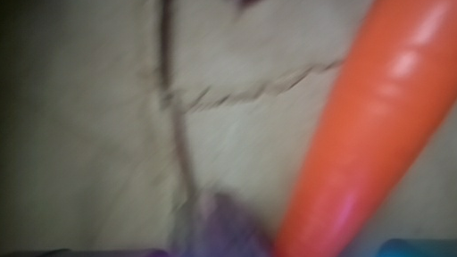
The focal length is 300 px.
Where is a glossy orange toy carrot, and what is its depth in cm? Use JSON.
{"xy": [388, 116], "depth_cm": 6.5}
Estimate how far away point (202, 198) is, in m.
0.084
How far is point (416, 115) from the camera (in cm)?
6.4
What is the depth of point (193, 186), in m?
0.084
